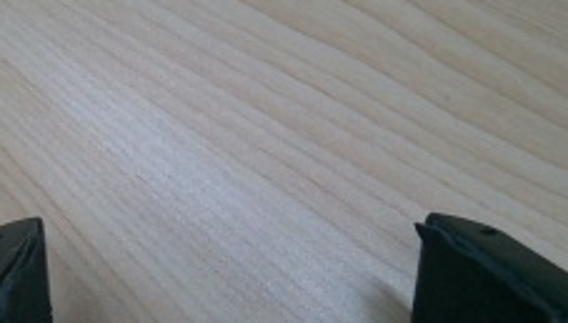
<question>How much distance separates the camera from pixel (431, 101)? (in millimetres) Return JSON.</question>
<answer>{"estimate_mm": 144}</answer>
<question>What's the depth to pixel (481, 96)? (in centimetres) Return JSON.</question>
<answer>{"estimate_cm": 14.7}</answer>
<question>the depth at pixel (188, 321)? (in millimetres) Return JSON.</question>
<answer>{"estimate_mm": 103}</answer>
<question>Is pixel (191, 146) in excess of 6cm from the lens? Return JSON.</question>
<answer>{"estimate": true}</answer>
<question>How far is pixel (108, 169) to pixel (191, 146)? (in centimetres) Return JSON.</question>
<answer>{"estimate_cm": 2.0}</answer>
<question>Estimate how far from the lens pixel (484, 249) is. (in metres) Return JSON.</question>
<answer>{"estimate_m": 0.081}</answer>
